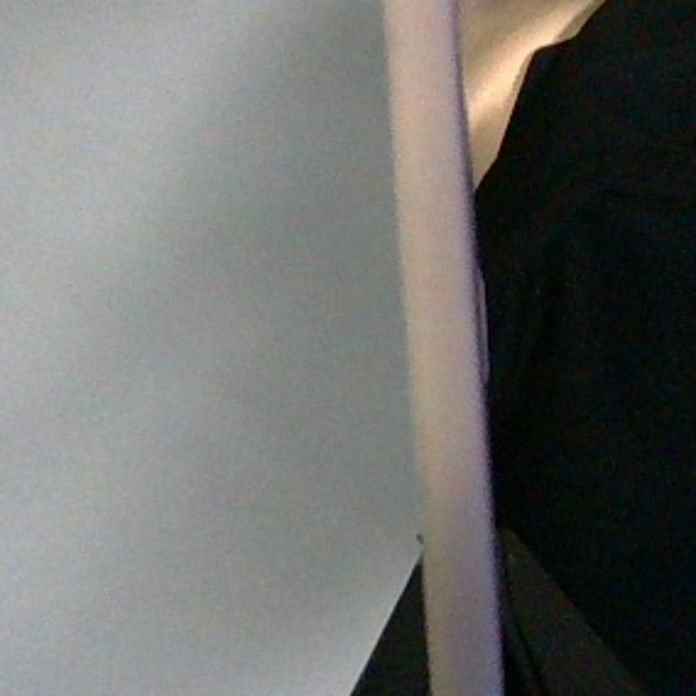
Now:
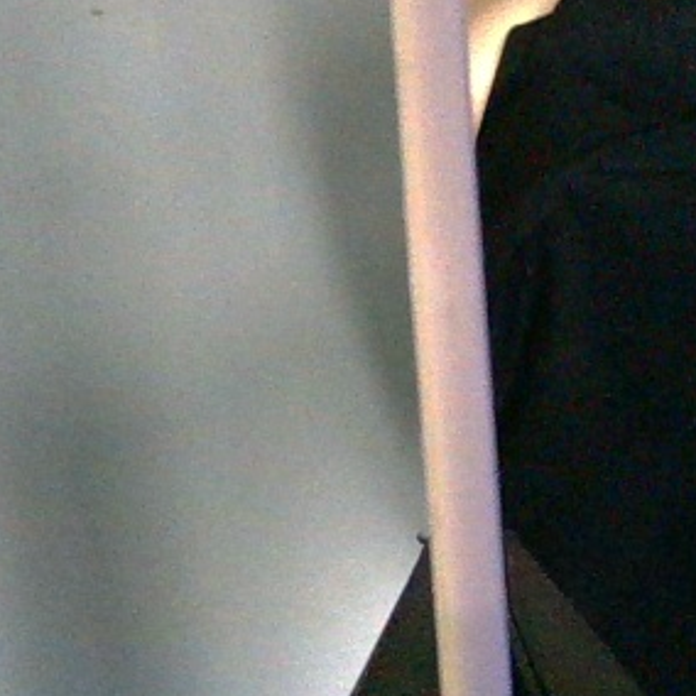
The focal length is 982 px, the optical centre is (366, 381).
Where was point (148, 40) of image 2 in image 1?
[204, 28]
